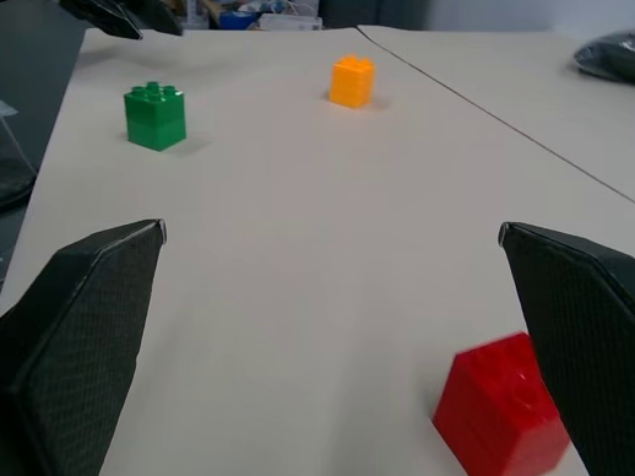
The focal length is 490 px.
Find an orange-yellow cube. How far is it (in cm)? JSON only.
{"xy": [352, 74], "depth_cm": 44.1}
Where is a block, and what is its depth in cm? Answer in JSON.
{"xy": [497, 417], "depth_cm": 14.3}
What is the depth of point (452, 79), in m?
0.56
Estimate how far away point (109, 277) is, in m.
0.07
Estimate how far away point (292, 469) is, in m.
0.15
